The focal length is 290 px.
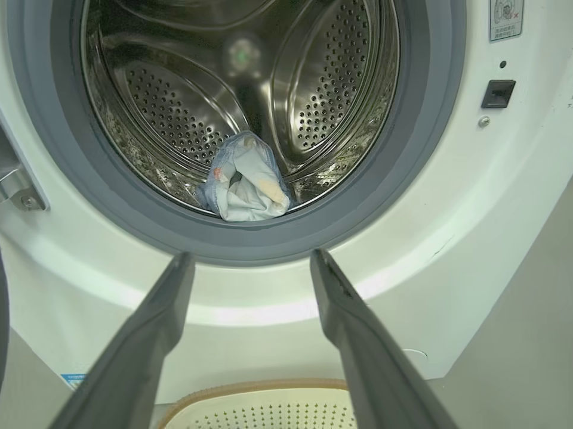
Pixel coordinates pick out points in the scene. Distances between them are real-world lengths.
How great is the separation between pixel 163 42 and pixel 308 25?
0.244m

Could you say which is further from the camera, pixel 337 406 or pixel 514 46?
pixel 337 406

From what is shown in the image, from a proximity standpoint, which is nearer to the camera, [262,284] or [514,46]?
[514,46]

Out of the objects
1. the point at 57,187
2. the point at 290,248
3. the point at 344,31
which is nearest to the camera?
the point at 57,187

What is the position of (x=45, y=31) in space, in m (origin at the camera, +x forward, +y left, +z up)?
(0.162, 0.151, 0.116)

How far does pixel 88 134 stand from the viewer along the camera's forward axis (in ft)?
0.752

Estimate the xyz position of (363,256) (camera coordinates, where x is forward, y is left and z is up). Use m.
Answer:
(0.314, -0.078, -0.044)

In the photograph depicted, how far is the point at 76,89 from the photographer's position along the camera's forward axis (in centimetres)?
21.6

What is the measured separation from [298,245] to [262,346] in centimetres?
15.0

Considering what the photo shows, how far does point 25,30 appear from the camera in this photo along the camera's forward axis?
0.159 meters

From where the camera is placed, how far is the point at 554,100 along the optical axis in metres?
0.224

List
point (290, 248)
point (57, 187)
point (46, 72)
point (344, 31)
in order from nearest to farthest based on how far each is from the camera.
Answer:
point (46, 72)
point (57, 187)
point (290, 248)
point (344, 31)

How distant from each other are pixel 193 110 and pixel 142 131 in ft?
0.348

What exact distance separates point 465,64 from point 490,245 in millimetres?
178

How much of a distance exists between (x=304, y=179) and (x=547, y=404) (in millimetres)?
526

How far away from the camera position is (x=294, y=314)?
1.102 ft

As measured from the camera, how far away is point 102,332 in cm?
30.5

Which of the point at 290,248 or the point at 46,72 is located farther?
the point at 290,248

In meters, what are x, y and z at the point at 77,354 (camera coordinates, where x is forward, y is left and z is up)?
(0.322, 0.246, -0.167)

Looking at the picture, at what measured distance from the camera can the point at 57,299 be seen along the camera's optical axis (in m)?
0.267

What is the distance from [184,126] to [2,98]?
14.87 inches

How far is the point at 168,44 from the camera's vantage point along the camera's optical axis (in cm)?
46.2

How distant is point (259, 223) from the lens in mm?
333
